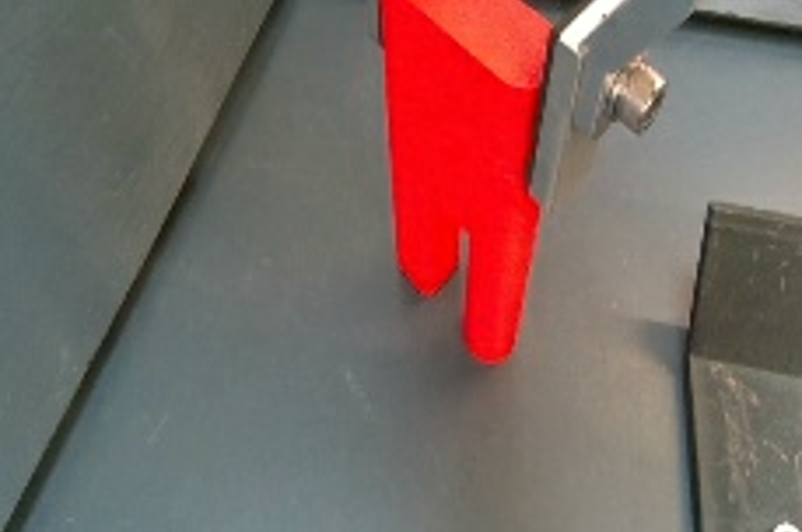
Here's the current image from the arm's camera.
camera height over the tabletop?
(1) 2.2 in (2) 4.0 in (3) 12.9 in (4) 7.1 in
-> (4)
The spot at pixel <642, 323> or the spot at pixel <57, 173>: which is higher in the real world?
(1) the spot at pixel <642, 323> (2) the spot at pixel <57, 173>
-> (2)
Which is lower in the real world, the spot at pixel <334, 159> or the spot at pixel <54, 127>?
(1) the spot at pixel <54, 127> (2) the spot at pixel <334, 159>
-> (2)
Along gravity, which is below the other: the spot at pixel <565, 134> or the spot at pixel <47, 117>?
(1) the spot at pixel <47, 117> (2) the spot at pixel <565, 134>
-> (1)
